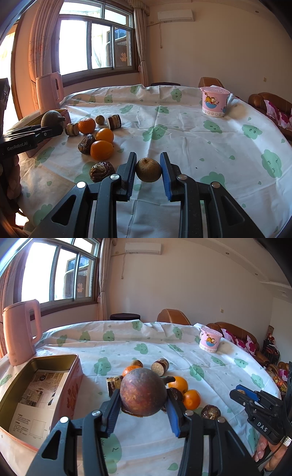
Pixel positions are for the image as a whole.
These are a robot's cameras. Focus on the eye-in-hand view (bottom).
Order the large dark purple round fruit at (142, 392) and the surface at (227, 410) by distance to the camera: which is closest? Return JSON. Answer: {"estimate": "large dark purple round fruit at (142, 392)"}
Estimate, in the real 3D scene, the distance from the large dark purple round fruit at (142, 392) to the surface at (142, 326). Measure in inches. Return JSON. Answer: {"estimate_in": 15.1}
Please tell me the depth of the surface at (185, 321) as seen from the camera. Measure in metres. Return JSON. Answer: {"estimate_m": 1.287}
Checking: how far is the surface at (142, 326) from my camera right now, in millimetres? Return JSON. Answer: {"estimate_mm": 433}
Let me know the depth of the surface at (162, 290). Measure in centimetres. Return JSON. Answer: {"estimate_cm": 205.6}
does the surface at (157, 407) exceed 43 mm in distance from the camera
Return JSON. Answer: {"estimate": true}
